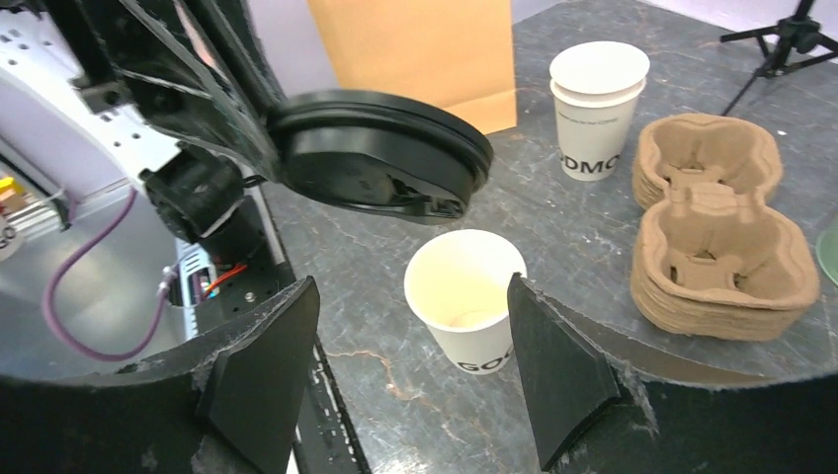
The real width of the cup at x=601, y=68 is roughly 8 cm.
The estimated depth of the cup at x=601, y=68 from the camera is 41 cm.
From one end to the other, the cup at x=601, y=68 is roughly 14 cm.
